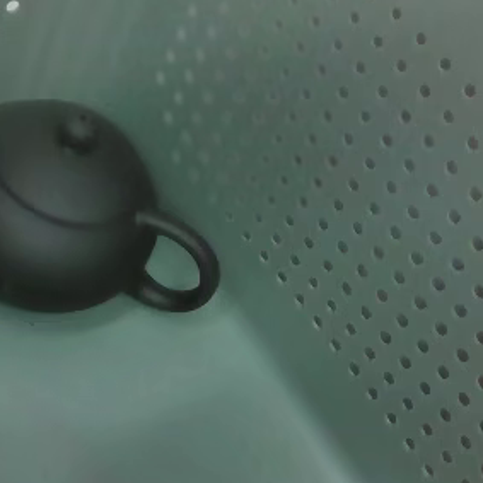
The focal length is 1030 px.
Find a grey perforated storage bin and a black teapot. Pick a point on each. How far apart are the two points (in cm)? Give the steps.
Grey perforated storage bin: at (395, 439), depth ≈ 33.8 cm
Black teapot: at (41, 203), depth ≈ 32.2 cm
Gap across the image ≈ 13.7 cm
Depth gap = 33.8 − 32.2 = 1.6 cm
Distance = √(gap across the image² + depth gap²) = √(13.7² + 1.6²) = 13.8 cm
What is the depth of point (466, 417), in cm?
31.3
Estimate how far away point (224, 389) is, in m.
0.360
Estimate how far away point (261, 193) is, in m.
0.346
